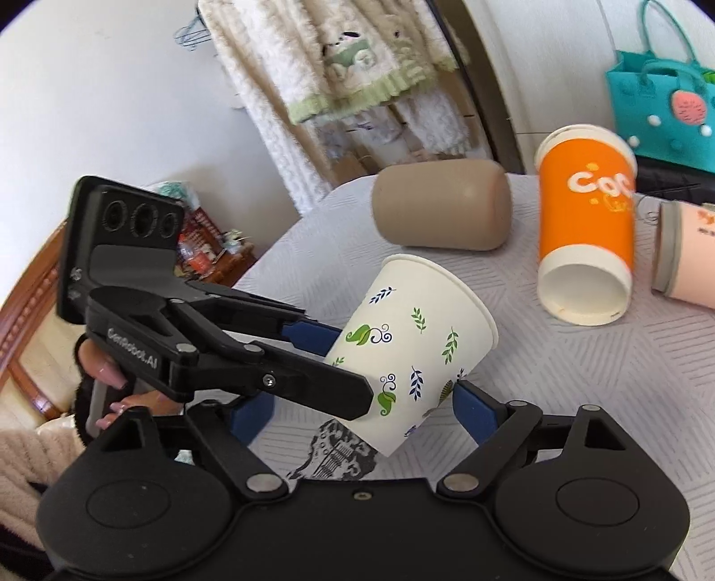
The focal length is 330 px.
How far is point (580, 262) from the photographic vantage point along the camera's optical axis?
140mm

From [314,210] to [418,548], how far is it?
18.68 inches

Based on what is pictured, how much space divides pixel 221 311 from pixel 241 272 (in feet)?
3.146

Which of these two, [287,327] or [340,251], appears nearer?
[287,327]

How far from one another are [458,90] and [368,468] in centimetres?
107.9

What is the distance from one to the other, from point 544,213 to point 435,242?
3.88 inches

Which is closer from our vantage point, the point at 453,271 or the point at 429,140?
the point at 453,271

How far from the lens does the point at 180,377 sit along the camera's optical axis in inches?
3.76

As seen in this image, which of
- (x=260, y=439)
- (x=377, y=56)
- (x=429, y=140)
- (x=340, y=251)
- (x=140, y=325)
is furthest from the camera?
(x=429, y=140)

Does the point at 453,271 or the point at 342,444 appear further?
the point at 453,271

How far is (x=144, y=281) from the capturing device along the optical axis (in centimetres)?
16.6

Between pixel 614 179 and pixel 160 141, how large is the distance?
1417 millimetres

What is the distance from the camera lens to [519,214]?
266 millimetres

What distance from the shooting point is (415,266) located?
14.9 centimetres

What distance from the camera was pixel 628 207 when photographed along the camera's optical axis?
147 mm

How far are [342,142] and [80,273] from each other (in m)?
1.431

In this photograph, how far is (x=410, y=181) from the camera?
24.7 cm

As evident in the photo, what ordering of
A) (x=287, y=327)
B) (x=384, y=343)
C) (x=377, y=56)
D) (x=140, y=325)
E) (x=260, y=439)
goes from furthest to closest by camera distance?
(x=377, y=56) → (x=260, y=439) → (x=287, y=327) → (x=384, y=343) → (x=140, y=325)

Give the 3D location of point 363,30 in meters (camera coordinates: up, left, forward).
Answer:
(0.598, -0.004, 0.522)

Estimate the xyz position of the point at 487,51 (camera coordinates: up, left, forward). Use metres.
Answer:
(0.680, -0.330, 0.625)

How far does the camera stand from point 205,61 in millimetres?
987

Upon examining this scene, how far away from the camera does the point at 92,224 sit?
12.7 centimetres

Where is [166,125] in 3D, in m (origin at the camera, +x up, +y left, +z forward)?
(0.741, 0.778, 1.006)
